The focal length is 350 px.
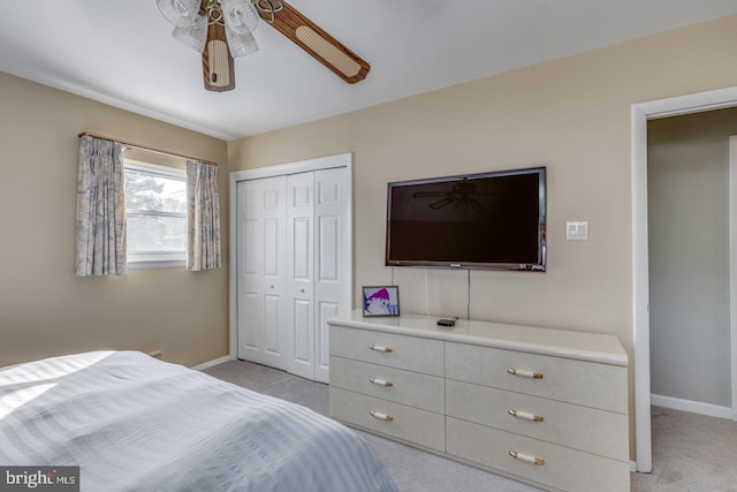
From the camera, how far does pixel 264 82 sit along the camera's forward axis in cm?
260

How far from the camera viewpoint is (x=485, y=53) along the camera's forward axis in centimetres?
224

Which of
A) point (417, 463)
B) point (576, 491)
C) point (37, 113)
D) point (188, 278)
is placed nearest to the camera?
point (576, 491)

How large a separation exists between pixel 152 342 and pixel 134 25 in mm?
2549

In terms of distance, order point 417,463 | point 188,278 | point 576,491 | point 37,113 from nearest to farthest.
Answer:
point 576,491, point 417,463, point 37,113, point 188,278

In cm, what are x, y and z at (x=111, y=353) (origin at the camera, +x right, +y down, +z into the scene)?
(-147, 61, 201)

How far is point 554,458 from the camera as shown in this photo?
1.84 m

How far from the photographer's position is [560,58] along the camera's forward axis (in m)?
2.29

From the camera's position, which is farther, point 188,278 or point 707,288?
point 188,278

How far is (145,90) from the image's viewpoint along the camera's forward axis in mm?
2729

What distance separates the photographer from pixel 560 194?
2291 mm

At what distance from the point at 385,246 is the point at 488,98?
1352 millimetres

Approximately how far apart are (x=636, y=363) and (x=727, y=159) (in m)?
1.85

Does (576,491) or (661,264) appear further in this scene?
(661,264)

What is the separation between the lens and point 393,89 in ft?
8.97

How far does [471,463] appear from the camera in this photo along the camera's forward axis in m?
2.08

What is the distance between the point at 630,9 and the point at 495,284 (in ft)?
5.58

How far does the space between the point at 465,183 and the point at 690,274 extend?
206 cm

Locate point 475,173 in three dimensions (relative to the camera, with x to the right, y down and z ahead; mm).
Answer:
(757, -515, 2494)

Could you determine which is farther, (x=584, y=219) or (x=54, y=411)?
(x=584, y=219)

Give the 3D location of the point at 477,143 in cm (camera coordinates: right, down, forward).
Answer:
(80, -75, 257)

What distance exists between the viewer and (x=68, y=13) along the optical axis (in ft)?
5.99

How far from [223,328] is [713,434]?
168 inches
